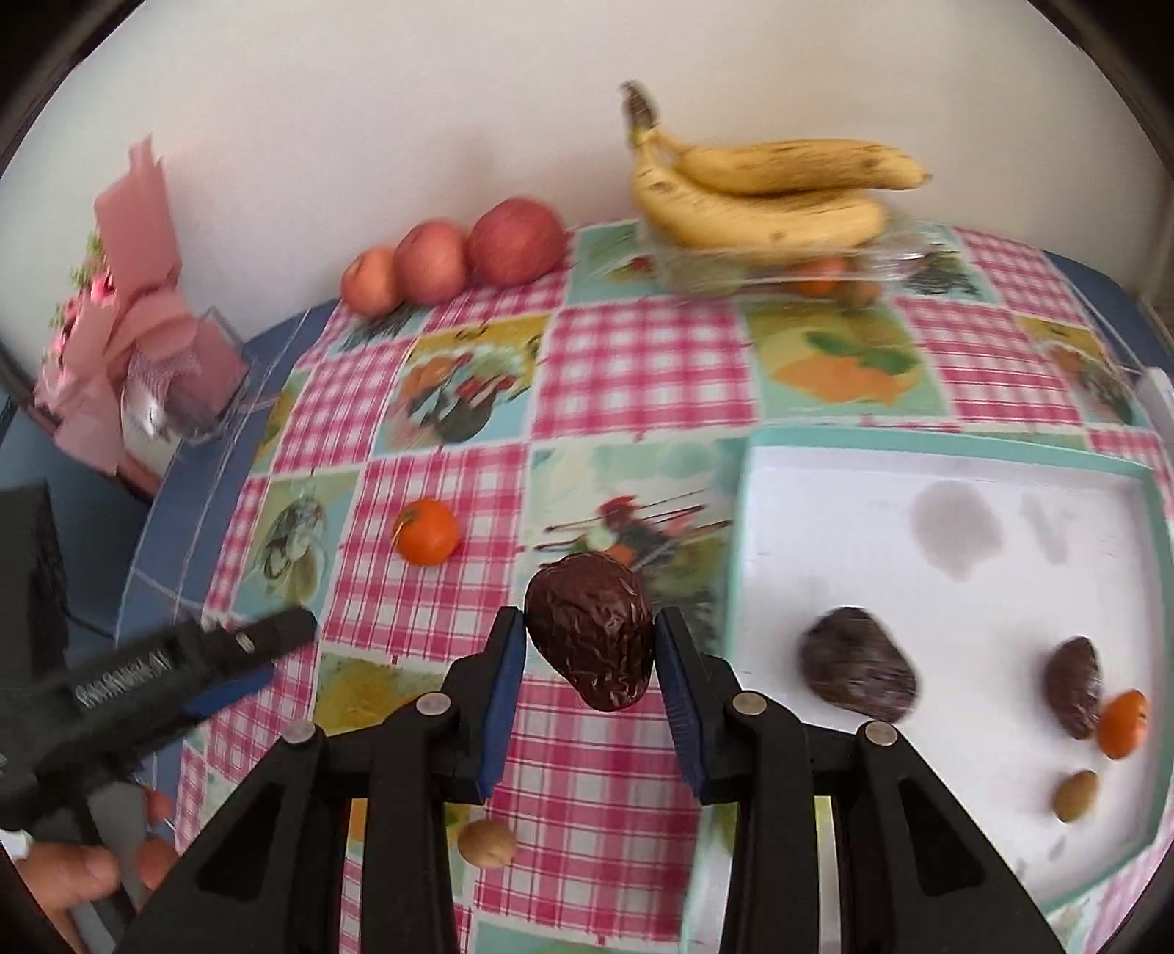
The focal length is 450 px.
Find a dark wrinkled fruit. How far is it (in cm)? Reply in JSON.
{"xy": [591, 632], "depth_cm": 10.7}
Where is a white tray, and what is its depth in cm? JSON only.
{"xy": [947, 588], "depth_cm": 14.8}
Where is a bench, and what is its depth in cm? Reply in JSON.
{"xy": [639, 368], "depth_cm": 24.5}
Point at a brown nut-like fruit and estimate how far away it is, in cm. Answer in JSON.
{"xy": [486, 845], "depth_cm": 13.9}
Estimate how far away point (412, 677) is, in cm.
20.0
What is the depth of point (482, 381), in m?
0.28
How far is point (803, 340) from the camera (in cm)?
22.7
